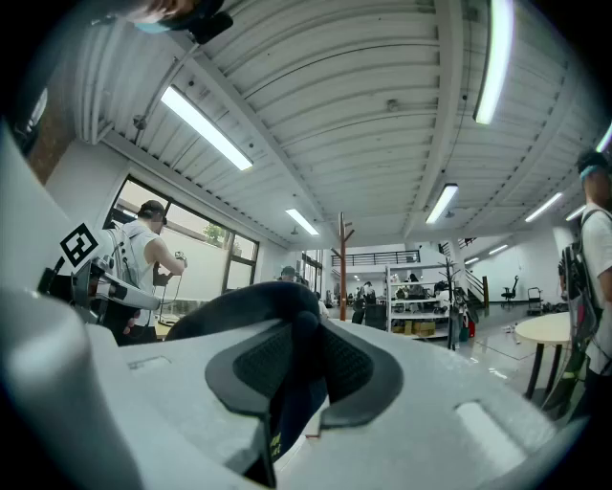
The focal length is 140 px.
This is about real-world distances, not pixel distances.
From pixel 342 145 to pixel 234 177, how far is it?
1.695 m

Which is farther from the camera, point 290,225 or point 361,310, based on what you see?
point 290,225

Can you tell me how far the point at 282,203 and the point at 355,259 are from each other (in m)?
5.580

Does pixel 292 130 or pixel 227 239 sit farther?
pixel 227 239

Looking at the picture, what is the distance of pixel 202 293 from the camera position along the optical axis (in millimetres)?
2644

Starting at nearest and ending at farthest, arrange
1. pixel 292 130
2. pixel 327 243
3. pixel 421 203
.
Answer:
pixel 292 130, pixel 421 203, pixel 327 243

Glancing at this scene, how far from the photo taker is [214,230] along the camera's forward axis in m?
2.987

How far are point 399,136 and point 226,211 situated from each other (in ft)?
10.536

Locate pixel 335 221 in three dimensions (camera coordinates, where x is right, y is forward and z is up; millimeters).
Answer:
(677, 3349, 594)

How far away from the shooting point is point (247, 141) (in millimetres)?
1449

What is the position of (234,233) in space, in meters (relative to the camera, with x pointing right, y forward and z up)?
(-1.823, 3.424, 0.343)

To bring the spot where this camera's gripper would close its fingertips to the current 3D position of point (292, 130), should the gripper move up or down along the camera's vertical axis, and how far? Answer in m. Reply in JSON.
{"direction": "up", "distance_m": 1.340}

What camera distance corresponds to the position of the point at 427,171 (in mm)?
1530

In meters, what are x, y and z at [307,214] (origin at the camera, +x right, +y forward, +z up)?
(0.017, 3.138, 0.702)

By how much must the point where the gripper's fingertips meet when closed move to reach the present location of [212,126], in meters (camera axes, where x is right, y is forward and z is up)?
(-0.844, 0.835, 1.140)

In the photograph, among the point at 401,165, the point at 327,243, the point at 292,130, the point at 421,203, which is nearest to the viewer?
the point at 292,130

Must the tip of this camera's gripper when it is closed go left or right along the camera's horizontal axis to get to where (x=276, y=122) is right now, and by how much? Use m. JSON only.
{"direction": "left", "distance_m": 0.312}

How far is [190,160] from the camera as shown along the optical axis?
5.290ft

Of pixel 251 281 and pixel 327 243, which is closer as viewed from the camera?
pixel 251 281

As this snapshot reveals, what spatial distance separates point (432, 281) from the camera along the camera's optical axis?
273.6 cm

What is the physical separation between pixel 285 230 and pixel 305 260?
2.295 metres

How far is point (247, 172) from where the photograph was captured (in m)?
1.973

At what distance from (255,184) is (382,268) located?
6496mm

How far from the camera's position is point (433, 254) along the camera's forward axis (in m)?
5.789

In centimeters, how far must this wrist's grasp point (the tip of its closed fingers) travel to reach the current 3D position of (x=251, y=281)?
417.7

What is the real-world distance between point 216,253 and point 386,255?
7.225 m

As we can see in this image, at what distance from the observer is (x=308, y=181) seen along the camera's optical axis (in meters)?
2.148
